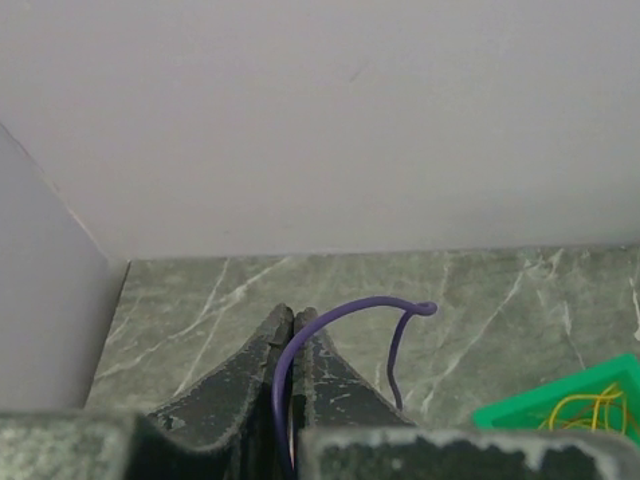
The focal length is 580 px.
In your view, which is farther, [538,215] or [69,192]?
[69,192]

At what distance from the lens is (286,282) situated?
585mm

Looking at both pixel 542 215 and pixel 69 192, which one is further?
pixel 69 192

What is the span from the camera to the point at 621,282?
0.514 m

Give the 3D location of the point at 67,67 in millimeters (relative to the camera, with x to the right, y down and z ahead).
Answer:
(-193, -132, 444)

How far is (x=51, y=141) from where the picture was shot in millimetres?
514

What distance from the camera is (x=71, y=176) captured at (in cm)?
54.9

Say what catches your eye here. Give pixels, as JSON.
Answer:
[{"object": "thread-thin purple cable", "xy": [352, 306]}]

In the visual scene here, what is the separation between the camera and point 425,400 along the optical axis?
0.489 m

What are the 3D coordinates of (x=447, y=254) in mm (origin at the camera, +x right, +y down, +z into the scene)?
(125, 14, 567)

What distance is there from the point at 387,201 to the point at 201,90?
18.9 cm

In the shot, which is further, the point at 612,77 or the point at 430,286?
the point at 430,286

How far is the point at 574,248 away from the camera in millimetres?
542

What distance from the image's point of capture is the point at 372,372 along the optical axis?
51.3 centimetres

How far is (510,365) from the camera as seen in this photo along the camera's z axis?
19.32 inches

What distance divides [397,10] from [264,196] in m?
0.221

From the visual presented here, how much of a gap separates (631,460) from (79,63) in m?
0.476

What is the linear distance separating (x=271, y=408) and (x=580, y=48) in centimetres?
37.9
